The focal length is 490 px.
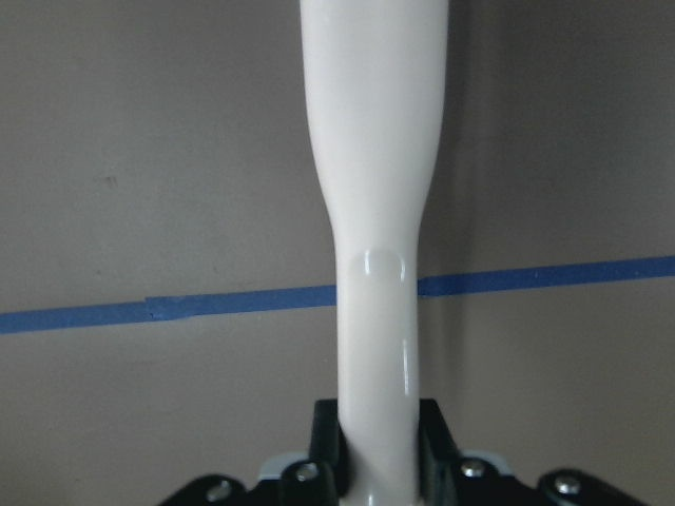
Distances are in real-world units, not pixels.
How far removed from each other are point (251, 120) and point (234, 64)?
0.021 meters

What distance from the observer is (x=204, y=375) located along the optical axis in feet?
0.742

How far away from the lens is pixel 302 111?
19.2 cm

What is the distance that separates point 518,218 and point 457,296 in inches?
1.71

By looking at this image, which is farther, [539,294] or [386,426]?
[539,294]

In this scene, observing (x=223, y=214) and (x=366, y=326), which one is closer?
(x=366, y=326)

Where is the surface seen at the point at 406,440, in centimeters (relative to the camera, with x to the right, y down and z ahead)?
(1.8, 5.5, 14.1)

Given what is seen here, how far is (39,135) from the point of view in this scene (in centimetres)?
19.0

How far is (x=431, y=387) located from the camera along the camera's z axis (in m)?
0.235

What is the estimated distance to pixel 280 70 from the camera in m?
0.187

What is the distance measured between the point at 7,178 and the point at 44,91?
3.9cm

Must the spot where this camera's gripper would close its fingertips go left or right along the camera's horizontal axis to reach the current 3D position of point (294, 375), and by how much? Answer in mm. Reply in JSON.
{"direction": "left", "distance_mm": 34}

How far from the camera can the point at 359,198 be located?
0.143m

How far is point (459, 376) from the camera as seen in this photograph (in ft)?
0.768

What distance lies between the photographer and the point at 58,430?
231mm

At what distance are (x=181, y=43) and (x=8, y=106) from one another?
72 millimetres

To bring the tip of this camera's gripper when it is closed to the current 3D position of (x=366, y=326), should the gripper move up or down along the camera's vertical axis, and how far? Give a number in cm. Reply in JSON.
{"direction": "up", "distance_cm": 3.8}

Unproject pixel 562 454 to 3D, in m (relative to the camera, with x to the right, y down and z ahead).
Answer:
(0.113, 0.106, 0.252)

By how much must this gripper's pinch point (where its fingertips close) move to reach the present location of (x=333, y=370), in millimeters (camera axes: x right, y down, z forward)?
(-15, -3, 69)

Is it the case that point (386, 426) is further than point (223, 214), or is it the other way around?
point (223, 214)

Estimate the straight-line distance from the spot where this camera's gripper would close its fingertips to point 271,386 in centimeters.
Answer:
8.3

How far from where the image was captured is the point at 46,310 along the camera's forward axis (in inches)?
8.36

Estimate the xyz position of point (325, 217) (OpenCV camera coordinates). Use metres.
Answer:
(-0.008, -0.014, 0.206)

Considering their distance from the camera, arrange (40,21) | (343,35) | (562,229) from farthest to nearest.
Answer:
(562,229)
(40,21)
(343,35)

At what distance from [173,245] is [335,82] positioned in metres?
0.107

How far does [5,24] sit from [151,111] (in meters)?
0.059

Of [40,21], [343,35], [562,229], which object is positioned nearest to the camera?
[343,35]
